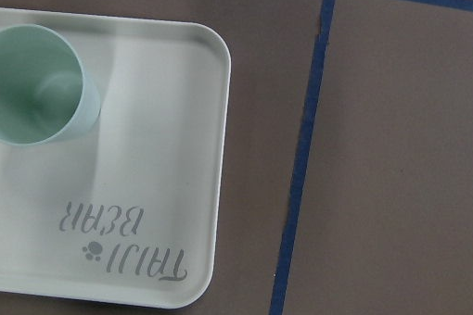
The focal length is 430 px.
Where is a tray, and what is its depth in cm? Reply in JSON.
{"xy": [104, 215], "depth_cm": 34.2}
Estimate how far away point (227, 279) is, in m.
0.337
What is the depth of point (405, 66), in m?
0.344
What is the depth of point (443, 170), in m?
0.339
